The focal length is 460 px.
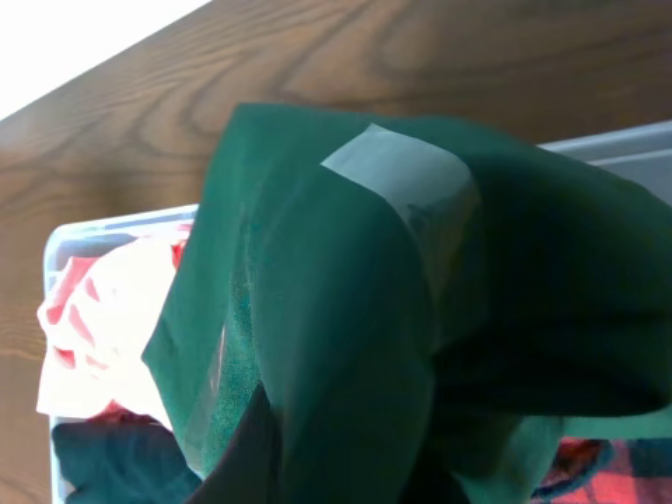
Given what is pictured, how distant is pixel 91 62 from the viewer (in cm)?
50.5

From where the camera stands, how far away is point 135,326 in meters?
0.263

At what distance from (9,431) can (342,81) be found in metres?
0.704

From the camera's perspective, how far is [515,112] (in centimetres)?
27.2

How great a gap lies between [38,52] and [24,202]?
24.0 centimetres

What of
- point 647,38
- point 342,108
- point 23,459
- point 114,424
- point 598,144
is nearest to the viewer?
point 598,144

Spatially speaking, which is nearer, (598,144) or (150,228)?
(598,144)

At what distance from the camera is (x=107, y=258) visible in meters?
0.288

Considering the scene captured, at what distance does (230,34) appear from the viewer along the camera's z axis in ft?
1.308

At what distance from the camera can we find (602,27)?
0.247m

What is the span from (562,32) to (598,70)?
3.1 cm

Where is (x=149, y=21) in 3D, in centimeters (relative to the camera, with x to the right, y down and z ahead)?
(-18.1, -22.3, 43.1)

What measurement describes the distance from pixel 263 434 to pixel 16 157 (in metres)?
0.739

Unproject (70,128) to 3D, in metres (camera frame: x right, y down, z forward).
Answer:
(-0.328, -0.153, 0.550)

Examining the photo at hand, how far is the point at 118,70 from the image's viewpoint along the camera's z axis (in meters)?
0.491

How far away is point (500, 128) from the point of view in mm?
277

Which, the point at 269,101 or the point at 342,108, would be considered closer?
the point at 342,108
